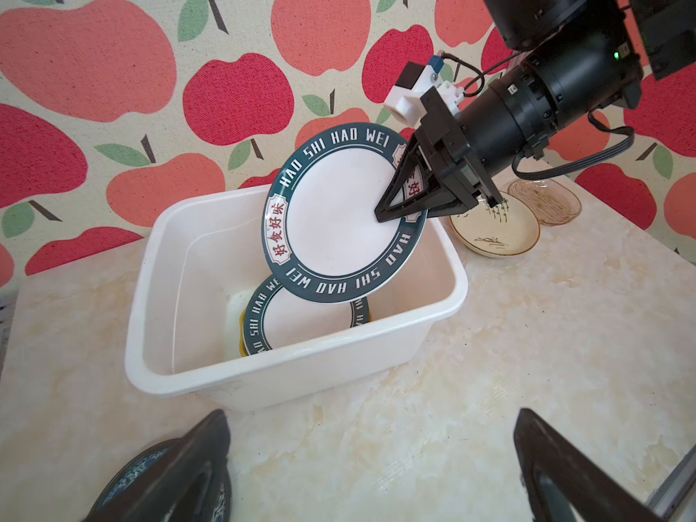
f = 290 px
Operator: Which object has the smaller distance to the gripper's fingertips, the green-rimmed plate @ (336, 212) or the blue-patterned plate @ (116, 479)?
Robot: green-rimmed plate
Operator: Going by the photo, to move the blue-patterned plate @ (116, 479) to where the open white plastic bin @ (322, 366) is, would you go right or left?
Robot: right
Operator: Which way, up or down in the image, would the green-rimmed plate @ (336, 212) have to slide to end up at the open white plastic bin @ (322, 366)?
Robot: down
